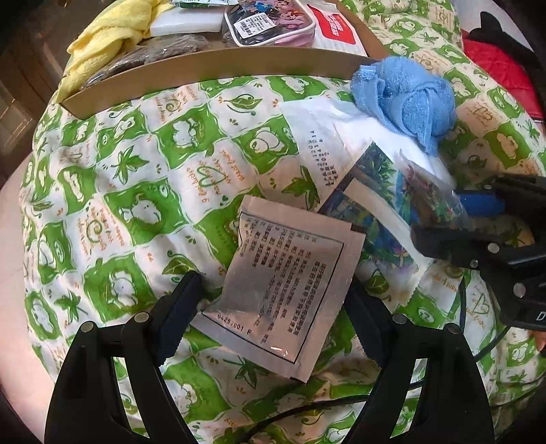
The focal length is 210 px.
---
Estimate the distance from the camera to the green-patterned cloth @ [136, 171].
about 3.8 inches
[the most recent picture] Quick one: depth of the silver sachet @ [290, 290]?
about 3.2 inches
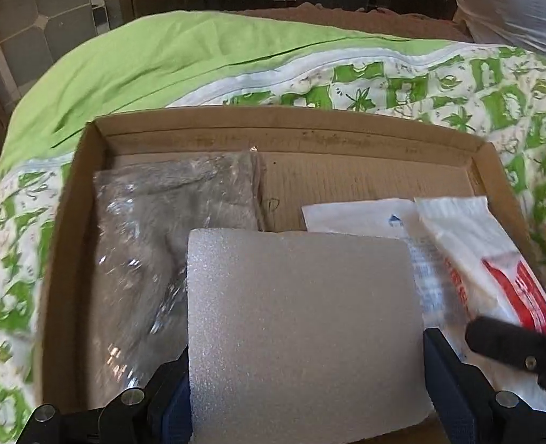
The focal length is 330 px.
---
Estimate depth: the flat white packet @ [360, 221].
about 7.8 inches
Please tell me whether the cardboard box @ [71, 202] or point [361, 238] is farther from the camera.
the cardboard box @ [71, 202]
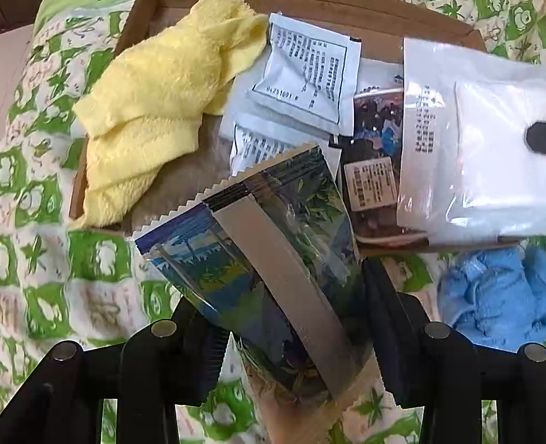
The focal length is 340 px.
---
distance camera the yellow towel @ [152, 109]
about 6.5 inches
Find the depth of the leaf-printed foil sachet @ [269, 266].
about 3.5 inches
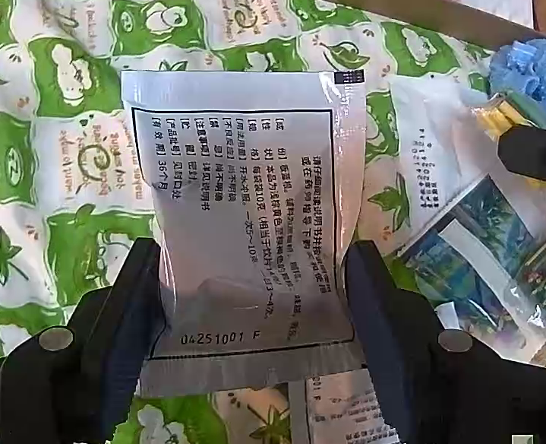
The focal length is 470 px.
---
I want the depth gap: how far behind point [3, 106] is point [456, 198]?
about 2.1 inches
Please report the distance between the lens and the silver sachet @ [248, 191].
about 4.6 inches
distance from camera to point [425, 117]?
about 9.0 inches
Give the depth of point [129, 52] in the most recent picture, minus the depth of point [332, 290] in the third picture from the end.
3.5 inches
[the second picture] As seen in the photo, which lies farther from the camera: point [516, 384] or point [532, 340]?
point [516, 384]
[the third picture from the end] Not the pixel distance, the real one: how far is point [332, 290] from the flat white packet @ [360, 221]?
about 4.2 inches
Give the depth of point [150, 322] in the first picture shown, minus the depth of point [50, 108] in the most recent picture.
-4.5 inches
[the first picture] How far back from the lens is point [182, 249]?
about 3.7 inches
